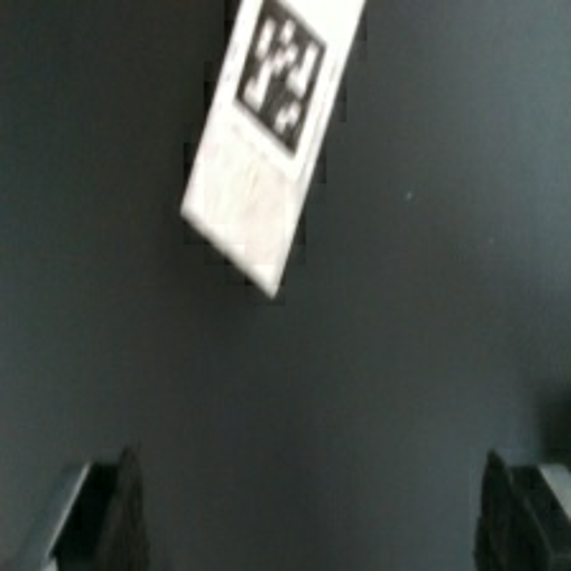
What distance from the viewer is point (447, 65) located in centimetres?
14.3

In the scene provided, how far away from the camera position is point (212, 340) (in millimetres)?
147

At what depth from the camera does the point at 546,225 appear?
5.65 inches

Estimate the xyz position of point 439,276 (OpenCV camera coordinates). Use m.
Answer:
(0.054, -0.001, 0.145)

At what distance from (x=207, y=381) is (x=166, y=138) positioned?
0.051m

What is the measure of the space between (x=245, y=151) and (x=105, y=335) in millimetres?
71

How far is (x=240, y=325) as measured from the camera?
146 millimetres

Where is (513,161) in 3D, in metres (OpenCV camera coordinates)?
(0.079, -0.024, 0.143)

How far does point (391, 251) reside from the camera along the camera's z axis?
0.475ft

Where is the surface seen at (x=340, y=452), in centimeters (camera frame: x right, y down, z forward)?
(1.9, 3.5, 14.7)

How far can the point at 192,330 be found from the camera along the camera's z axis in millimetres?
147

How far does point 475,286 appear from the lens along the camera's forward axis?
0.474 ft

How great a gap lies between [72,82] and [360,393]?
121 millimetres

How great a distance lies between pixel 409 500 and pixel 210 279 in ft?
0.280

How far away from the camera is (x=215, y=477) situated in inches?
5.82

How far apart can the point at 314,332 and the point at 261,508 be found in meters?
0.041

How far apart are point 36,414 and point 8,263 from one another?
33mm

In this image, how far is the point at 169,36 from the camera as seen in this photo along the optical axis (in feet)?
0.474
